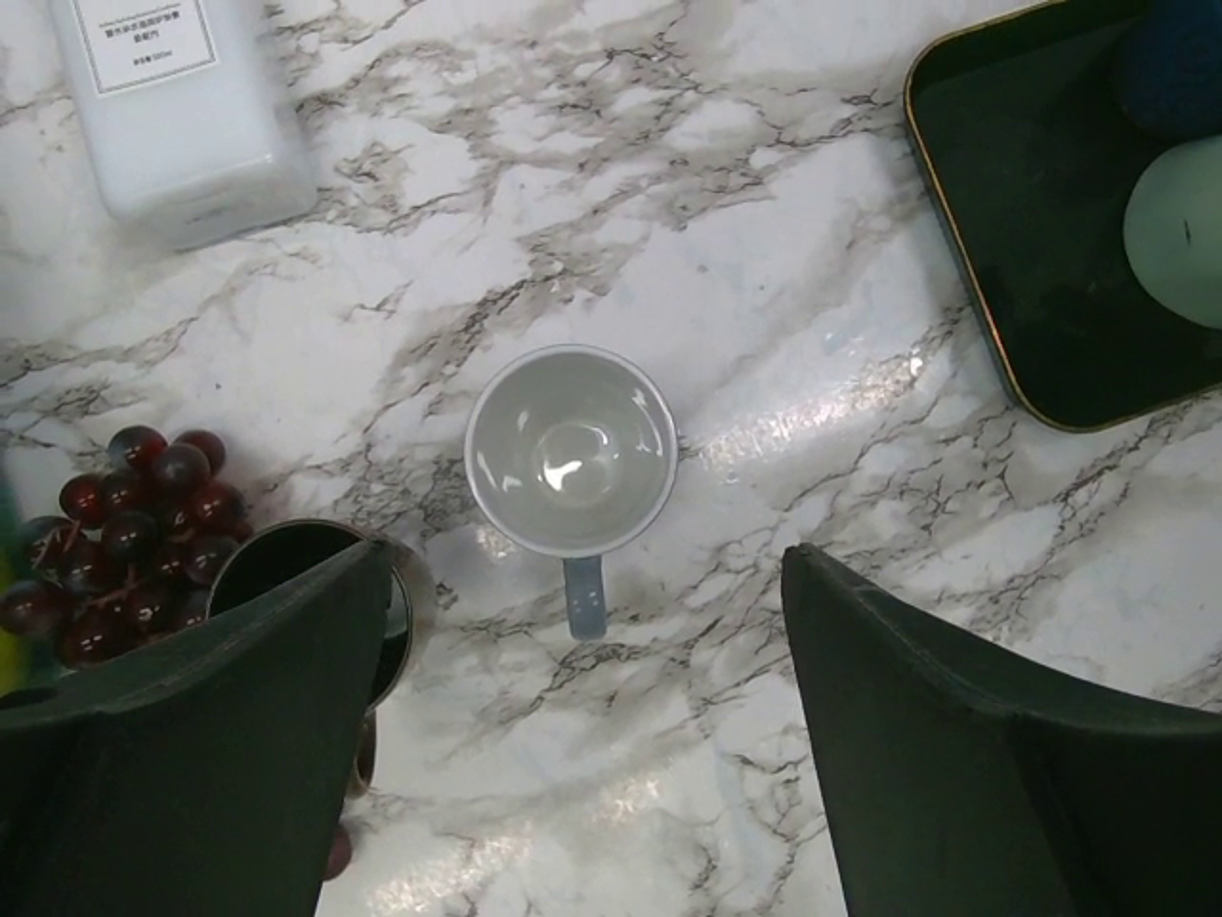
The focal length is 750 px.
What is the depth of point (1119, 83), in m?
0.338
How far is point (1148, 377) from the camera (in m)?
0.332
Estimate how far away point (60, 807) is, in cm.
6.3
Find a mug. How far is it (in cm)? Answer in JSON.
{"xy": [571, 455], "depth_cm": 32.9}
